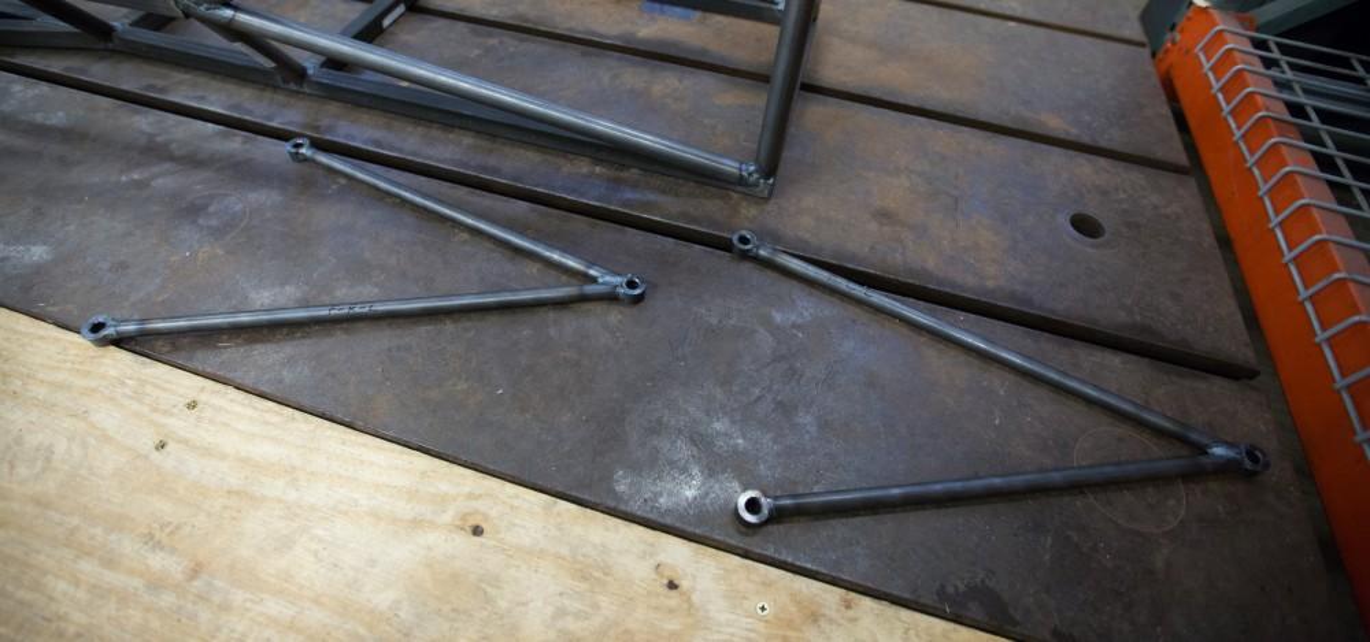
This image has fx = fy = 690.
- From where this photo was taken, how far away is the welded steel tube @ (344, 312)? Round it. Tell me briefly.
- Approximately 45 cm.
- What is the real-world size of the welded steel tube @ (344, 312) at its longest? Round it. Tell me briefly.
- Approximately 36 cm.
